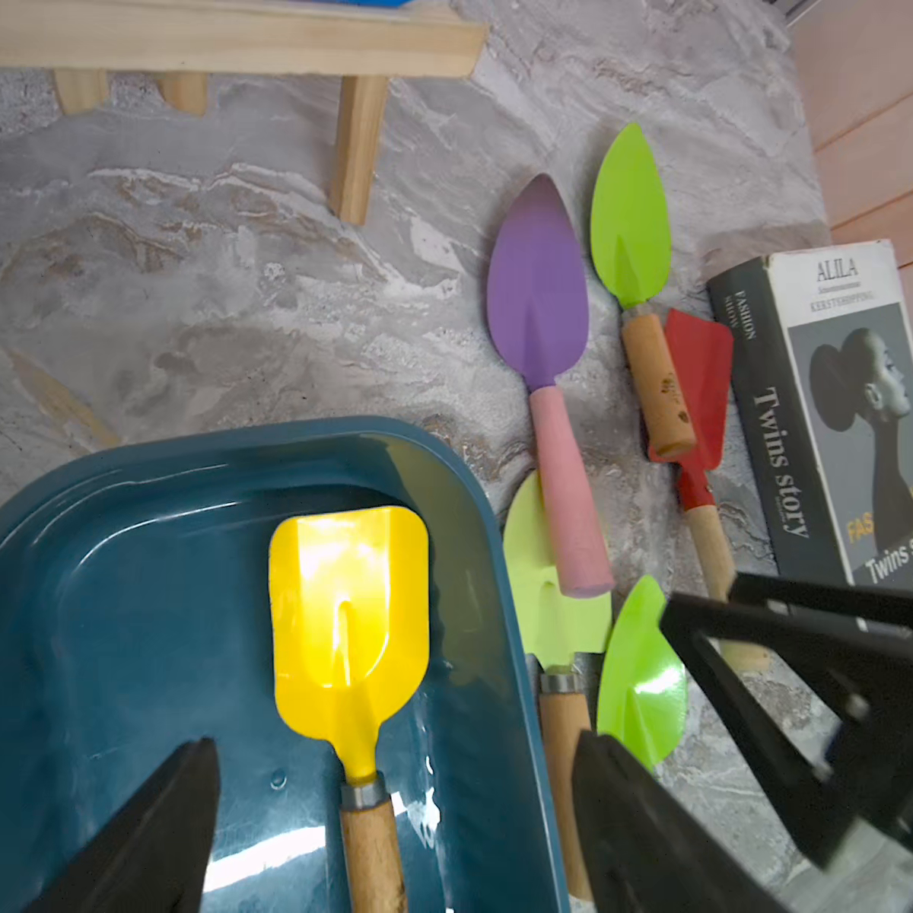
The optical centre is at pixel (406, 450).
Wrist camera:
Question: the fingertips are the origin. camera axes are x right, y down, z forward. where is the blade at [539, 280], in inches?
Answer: (3.2, -5.8, 7.6)

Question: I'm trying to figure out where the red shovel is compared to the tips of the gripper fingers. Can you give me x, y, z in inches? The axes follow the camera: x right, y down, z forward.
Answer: (7.8, -5.0, 9.4)

